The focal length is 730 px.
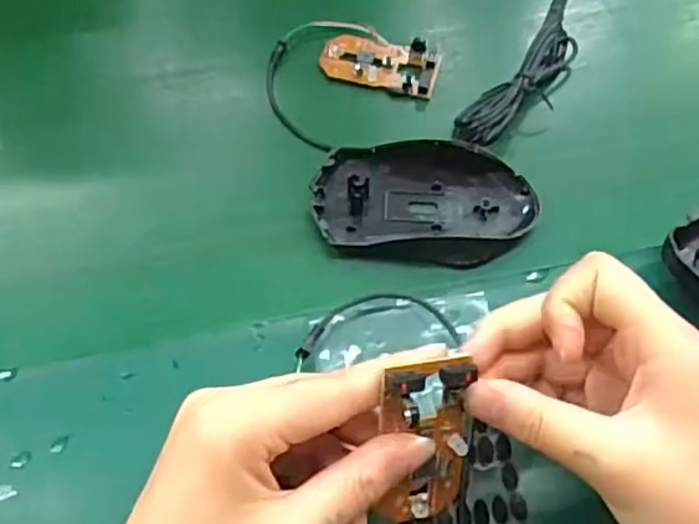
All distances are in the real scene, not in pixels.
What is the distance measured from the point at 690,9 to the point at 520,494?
1.155ft

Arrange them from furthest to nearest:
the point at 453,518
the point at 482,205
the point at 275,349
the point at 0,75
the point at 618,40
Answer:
1. the point at 0,75
2. the point at 618,40
3. the point at 482,205
4. the point at 275,349
5. the point at 453,518

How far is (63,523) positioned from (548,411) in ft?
0.636

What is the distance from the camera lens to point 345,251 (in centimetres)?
37.2

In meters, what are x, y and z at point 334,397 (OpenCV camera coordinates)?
(-0.005, 0.047, 0.250)

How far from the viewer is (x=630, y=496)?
9.49 inches

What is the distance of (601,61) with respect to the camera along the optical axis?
450 mm

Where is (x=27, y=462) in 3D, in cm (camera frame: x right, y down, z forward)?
(-13.3, 8.3, 30.7)

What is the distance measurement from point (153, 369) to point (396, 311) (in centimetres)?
11.2

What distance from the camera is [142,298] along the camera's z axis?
34.9 cm

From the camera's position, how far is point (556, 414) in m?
0.254

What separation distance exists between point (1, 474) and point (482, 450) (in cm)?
19.9

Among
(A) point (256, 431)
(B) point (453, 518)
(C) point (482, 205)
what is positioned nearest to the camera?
(A) point (256, 431)

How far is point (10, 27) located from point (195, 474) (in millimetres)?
575

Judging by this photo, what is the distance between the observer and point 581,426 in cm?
25.0

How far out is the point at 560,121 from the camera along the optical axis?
0.434 m

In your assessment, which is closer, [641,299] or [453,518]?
[641,299]

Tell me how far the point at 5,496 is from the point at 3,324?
0.080m

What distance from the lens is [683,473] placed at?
23.4cm

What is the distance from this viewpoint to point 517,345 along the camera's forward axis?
0.287 metres

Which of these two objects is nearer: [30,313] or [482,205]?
[30,313]

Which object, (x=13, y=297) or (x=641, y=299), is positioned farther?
(x=13, y=297)

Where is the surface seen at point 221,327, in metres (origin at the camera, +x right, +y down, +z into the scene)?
(-0.060, 0.030, 0.342)
